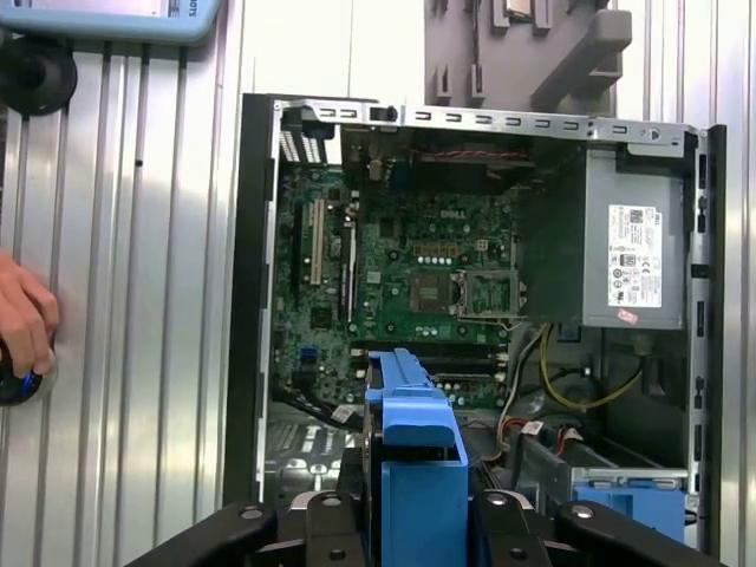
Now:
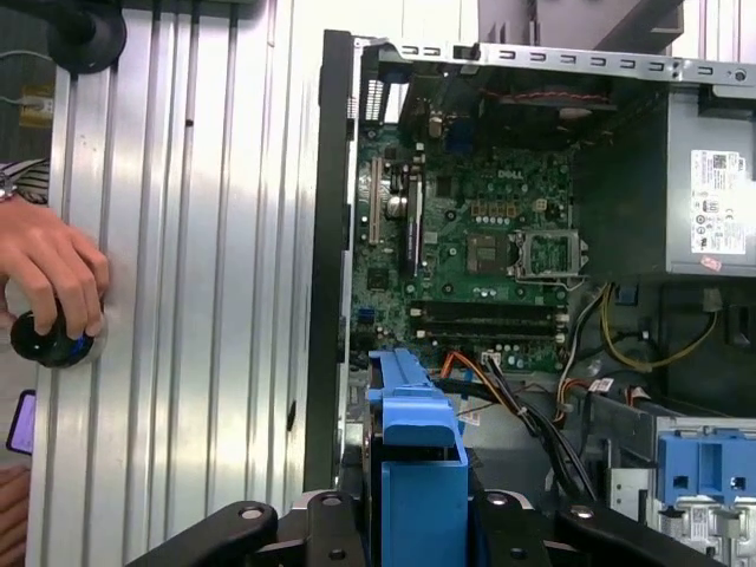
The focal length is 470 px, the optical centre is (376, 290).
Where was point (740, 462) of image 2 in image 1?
[651, 512]
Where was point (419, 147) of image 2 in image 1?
[355, 194]
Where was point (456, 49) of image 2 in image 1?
[373, 110]
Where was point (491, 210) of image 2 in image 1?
[433, 251]
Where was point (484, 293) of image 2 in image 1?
[426, 332]
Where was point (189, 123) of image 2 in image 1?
[139, 163]
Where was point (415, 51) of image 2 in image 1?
[332, 113]
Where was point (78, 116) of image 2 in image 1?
[29, 157]
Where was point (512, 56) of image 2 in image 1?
[427, 117]
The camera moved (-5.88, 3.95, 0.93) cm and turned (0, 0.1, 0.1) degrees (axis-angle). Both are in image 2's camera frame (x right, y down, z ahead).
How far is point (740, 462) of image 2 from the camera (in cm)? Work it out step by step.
Match in image 1: (651, 512)
Lens distortion: small
Corrected for the turn = (651, 512) rotated by (0, -0.1, -0.1) degrees = (650, 511)
Shift in x = 650 - 740 = -90 px
Pixels from centre = 650 - 376 = 274 px
Depth = (focal length * move right - pixels from centre * move ahead) / shift = (470 * (-5.88) - 274 * 0.93) / (-90) = (-2763.6 - 254.82) / (-90) = -3018.42 / (-90) = 33.5 cm
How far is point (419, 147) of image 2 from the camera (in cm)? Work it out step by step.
Match in image 1: (355, 194)
Lens distortion: small
Corrected for the turn = (355, 194) rotated by (0, -0.1, -0.1) degrees = (354, 194)
Shift in x = 354 - 419 = -65 px
Pixels from centre = 354 - 376 = -22 px
Depth = (focal length * move right - pixels from centre * move ahead) / shift = (470 * (-5.88) - (-22) * 0.93) / (-65) = (-2763.6 - (-20.46)) / (-65) = -2743.14 / (-65) = 42.2 cm
